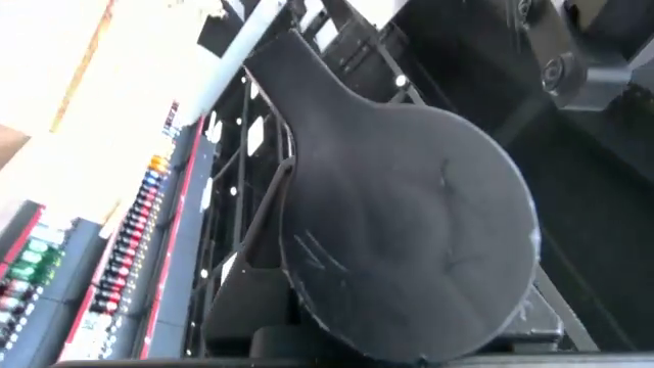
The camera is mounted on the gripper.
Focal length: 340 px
Tell me the distance from the camera to the spot at (15, 128).
=> That's 633mm.
Find the distance between the spot at (549, 50) and the camera.
=> Looks like 192mm.
What distance is there between the spot at (7, 82) and the spot at (37, 184)?
=> Roughly 251mm.
In this picture, how far from the camera is the spot at (7, 128)?
=> 628mm, roughly.
What distance is the spot at (37, 184) from the camera at?
=> 734mm from the camera.
Estimate how far from the lens the spot at (7, 82) is.
=> Close to 583mm.
Is it the spot at (582, 56) or the spot at (21, 97) that's closer to the camera?
=> The spot at (582, 56) is in front.
How long would a straight line from the spot at (7, 128) to the spot at (582, 56) be?
=> Around 874mm, point to point.
